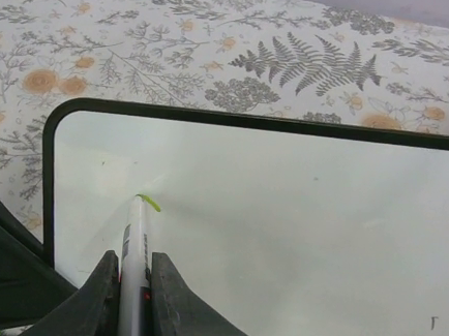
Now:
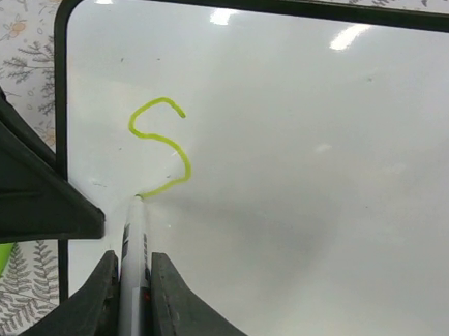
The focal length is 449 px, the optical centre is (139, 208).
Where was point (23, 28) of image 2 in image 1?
[2, 118]
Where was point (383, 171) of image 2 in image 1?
[337, 254]
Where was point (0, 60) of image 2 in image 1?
out of view
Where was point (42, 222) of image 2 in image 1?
[31, 308]
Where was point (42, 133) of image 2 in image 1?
[25, 218]
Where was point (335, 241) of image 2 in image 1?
[303, 316]
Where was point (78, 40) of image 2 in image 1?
[64, 149]
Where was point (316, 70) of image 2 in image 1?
[272, 173]
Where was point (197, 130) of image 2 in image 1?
[173, 223]
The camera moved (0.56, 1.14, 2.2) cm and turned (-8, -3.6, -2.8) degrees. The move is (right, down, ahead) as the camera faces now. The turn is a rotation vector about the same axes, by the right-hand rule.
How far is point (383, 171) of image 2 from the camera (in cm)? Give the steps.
Same point in image 1: (337, 254)
Lens distortion: small
With the camera's turn undone = (337, 254) rotated by (8, 3.6, 2.8) degrees = (369, 202)
Shift in y = 202 - 171 = 31 px
Pixels from centre = 202 - 208 = -6 px
Depth = (focal length * move down - pixels from centre * move ahead) / shift = (449 * 1.14 - (-6) * 2.2) / 31 = (511.86 - (-13.2)) / 31 = 525.06 / 31 = 16.9 cm
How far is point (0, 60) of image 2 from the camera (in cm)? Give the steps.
Same point in image 1: out of view, so can't triangulate
Depth by eye ~ 42.7 cm
